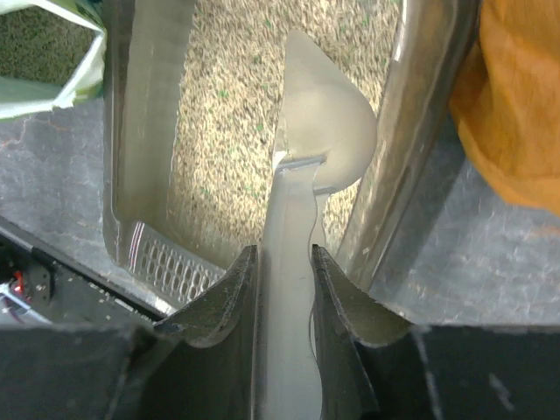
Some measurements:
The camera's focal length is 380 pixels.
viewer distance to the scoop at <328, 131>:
16.9 centimetres.
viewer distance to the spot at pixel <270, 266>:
13.8 centimetres.
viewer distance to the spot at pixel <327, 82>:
17.5 centimetres.
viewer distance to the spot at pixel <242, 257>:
13.1 centimetres.
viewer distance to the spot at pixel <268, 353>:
12.2 centimetres.
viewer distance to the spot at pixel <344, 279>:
10.7 centimetres.
